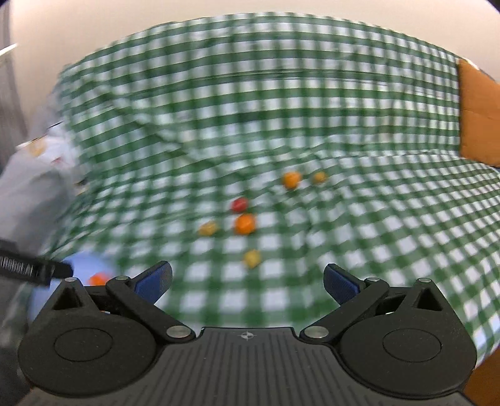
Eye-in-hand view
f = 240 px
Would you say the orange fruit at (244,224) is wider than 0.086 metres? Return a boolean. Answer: false
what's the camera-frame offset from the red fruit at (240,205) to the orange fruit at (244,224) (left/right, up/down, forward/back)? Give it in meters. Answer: right 0.010, then down 0.036, then back 0.049
